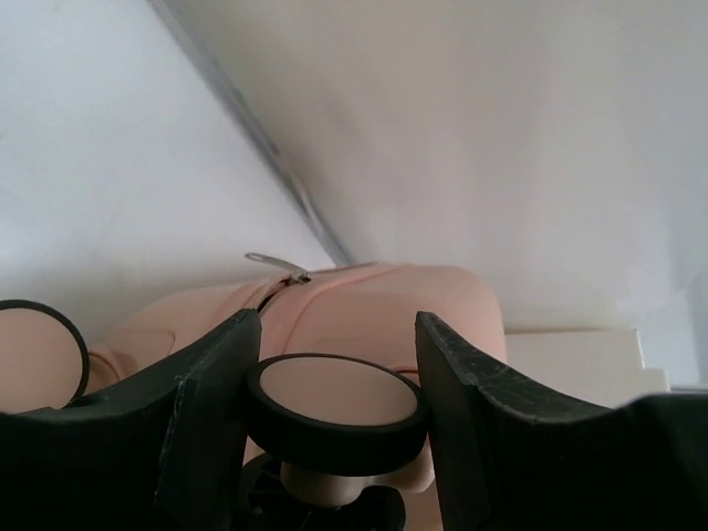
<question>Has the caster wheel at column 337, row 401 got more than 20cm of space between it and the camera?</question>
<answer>No.</answer>
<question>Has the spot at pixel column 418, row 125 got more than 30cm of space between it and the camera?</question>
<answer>Yes.</answer>
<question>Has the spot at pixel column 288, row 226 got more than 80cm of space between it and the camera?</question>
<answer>No.</answer>
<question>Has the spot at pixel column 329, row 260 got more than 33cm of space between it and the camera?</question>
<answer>Yes.</answer>
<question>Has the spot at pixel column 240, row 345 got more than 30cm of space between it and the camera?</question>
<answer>No.</answer>
